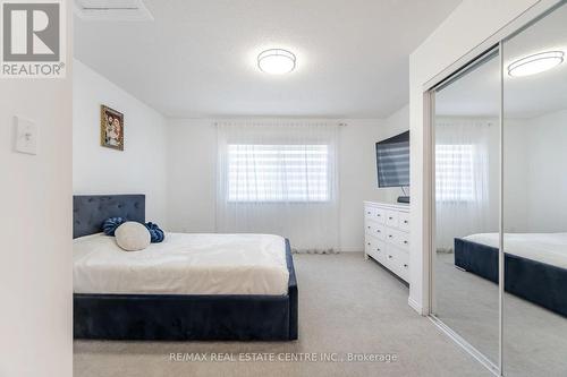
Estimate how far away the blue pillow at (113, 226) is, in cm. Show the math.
Opposite edges: (121, 217), (106, 235)
Actual size: about 25.8 cm
Size in pixels = sqrt((121 - 106)^2 + (235 - 217)^2) = 23 px
Focal length: about 260 px
Depth = focal length * actual size / size in pixels = 260 * 25.8 / 23 = 291.7 cm
